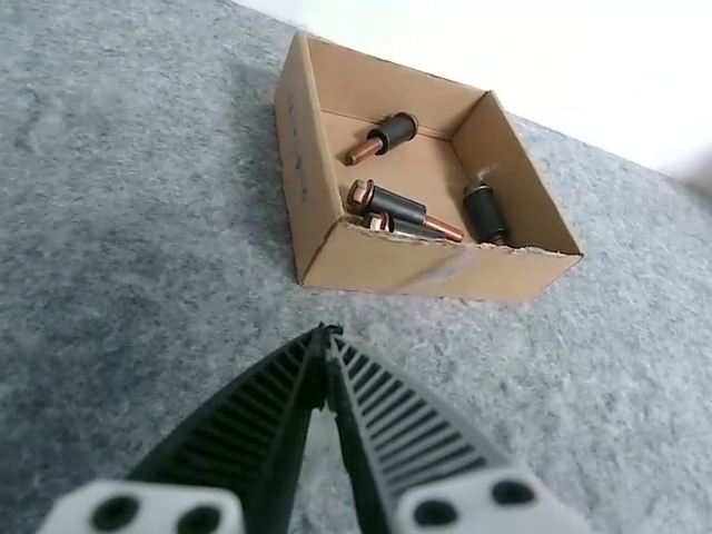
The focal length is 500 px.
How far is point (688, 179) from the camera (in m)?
0.543
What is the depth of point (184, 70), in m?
0.313
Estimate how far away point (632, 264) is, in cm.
39.0
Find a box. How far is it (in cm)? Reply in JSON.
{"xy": [335, 261], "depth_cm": 23.1}
